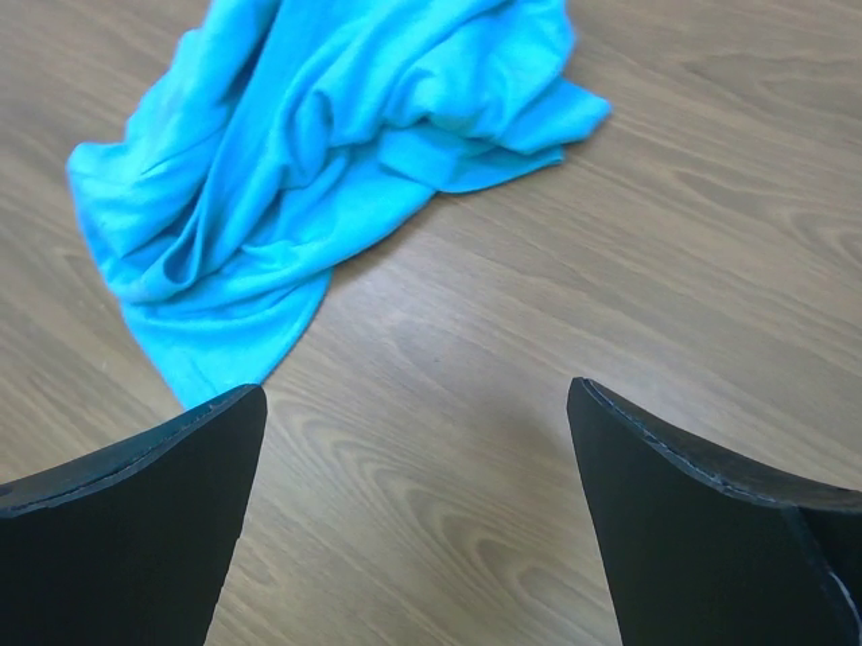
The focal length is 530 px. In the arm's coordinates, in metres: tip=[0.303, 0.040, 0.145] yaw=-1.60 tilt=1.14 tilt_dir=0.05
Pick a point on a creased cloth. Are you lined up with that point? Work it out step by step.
Creased cloth: at (303, 124)
Where the gripper would land, going straight down: (468, 427)
Error right in the image ≈ -0.072 m
Error up in the image ≈ 0.147 m
Image right, in the arm's axes = (cos(yaw), sin(yaw)) = (cos(-1.60), sin(-1.60)) = (-0.029, -1.000)
Image up, in the arm's axes = (-sin(yaw), cos(yaw)) = (1.000, -0.029)
Move = error right × image right + error up × image up = -0.072 × (-0.029, -1.000) + 0.147 × (1.000, -0.029) = (0.149, 0.068) m
Target = tip + move = (0.303, 0.040) + (0.149, 0.068) = (0.452, 0.108) m
Length of the move = √(0.149² + 0.068²) = 0.164 m
Lined up (within 0.02 m)? 0.164 ≥ 0.02, so no
